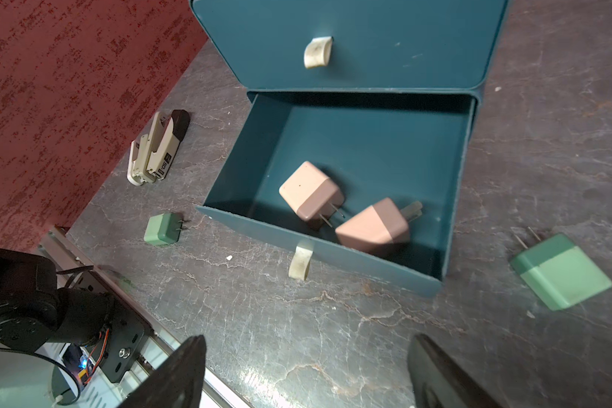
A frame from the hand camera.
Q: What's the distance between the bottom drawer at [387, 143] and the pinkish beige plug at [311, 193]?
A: Roughly 88 mm
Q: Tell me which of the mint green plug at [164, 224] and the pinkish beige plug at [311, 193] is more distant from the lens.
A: The mint green plug
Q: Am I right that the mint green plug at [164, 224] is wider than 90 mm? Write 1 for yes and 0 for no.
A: 0
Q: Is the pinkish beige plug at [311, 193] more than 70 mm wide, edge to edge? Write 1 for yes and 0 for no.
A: 0
